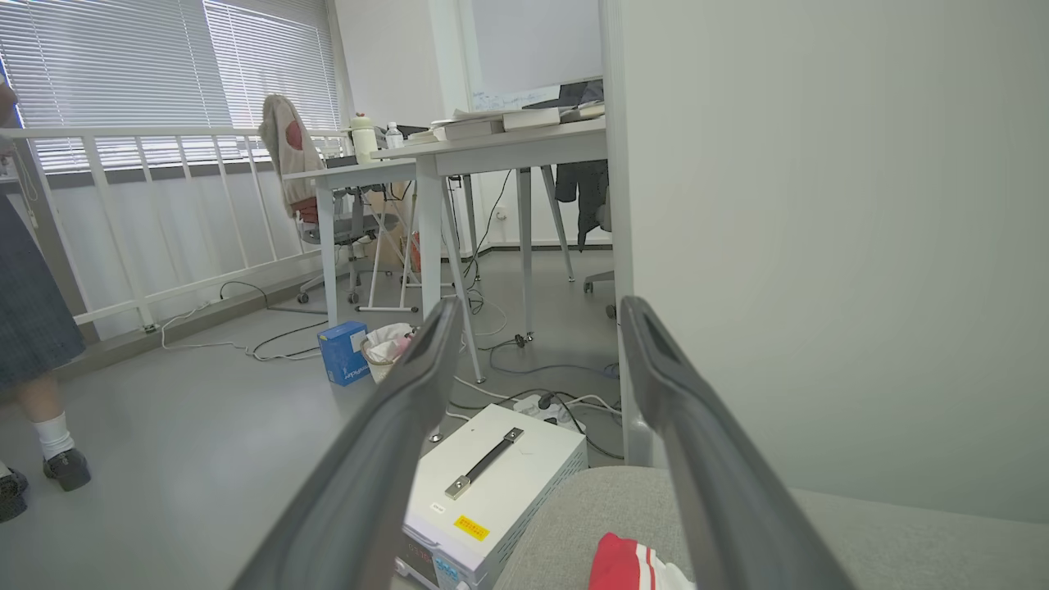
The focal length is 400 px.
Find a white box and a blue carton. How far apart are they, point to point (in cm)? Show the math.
White box: at (492, 484), depth ~ 69.7 cm
Blue carton: at (342, 353), depth ~ 143.5 cm
Difference in the image plane ~ 60.4 cm
Depth difference = 143.5 - 69.7 = 73.8 cm
Distance = sqrt(difference in the image plane**2 + depth difference**2) = sqrt(60.4**2 + 73.8**2) = 95.4 cm
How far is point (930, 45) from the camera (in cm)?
38.1
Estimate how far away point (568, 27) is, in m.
2.359
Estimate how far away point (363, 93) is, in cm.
286.7
